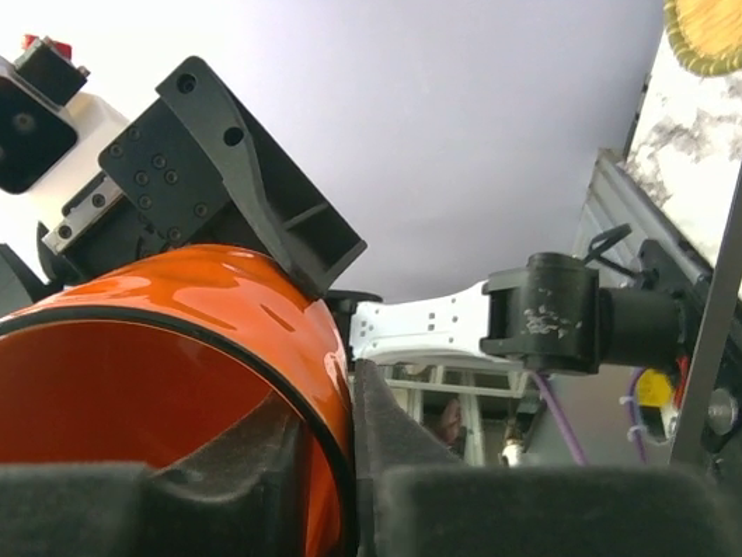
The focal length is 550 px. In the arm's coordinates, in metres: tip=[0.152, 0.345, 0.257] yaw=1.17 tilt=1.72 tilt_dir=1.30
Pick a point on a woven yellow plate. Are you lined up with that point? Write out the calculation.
Woven yellow plate: at (723, 2)
Spot straight below the gripper: (337, 371)
Offset right in the image: about 0.278 m
Offset up in the image: about 0.038 m
Image right, in the arm's axes = (cos(yaw), sin(yaw)) = (cos(1.17), sin(1.17)) = (0.390, 0.921)
Image up, in the arm's axes = (-sin(yaw), cos(yaw)) = (-0.921, 0.390)
Move = offset right * image right + offset up * image up = 0.278 * (0.390, 0.921) + 0.038 * (-0.921, 0.390) = (0.073, 0.271) m
New position = tip + move = (0.152, 0.345) + (0.073, 0.271) = (0.225, 0.616) m
Distance to move = sqrt(0.073^2 + 0.271^2) = 0.281 m
Lined up (within 0.02 m)? 0.281 >= 0.02, so no
